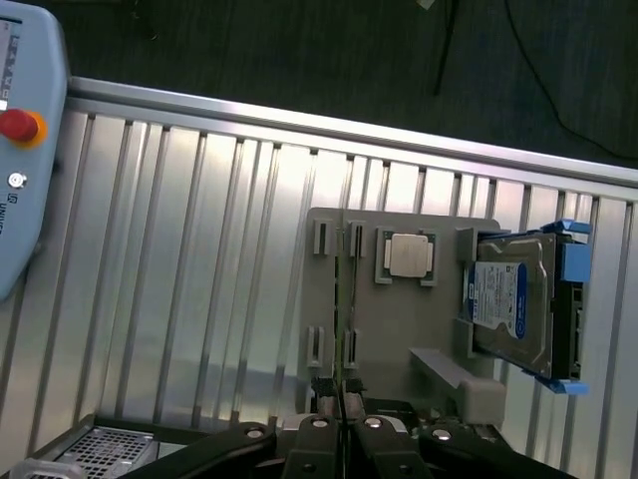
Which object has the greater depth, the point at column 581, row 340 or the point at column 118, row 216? point at column 118, row 216
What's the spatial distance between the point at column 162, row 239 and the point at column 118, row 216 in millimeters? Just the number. 53
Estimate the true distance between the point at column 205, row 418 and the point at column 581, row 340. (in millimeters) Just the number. 348
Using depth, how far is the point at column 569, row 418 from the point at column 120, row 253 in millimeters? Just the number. 514
